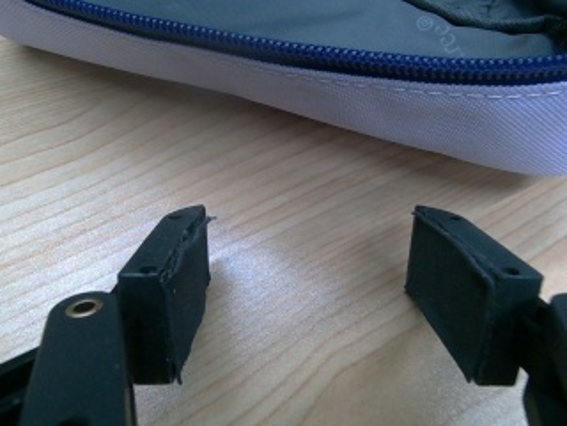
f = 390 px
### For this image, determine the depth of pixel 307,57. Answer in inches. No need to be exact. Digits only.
3

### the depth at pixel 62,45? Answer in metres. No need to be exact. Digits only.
0.12

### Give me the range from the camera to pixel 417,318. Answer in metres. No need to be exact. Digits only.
0.10

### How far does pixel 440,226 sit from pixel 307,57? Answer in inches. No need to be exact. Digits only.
2

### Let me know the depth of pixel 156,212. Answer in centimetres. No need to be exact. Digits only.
12

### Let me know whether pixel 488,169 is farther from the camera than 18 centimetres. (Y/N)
N

